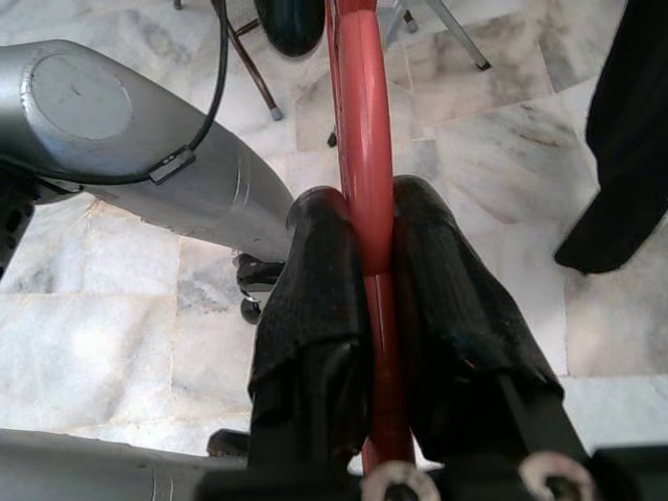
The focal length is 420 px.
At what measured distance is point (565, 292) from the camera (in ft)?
2.696

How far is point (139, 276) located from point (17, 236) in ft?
2.719

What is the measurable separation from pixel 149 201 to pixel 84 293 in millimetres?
913

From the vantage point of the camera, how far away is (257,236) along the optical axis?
1.248 ft

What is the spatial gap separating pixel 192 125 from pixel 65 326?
0.937m

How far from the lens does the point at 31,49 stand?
0.228 m

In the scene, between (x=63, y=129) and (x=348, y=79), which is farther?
(x=63, y=129)

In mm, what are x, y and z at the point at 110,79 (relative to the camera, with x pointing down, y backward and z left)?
(-97, -250, 133)

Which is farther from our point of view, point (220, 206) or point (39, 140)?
point (220, 206)

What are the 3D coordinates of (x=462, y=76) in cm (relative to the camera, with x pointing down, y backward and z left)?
(-47.1, -118.8, -36.3)

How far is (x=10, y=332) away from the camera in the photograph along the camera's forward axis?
102.1cm

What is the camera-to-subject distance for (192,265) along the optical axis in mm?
1014

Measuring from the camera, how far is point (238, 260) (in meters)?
0.501

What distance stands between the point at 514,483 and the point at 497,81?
49.35 inches

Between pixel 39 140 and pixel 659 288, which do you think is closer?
pixel 39 140

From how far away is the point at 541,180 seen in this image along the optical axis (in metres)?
0.956

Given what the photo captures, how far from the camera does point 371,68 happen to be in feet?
0.253
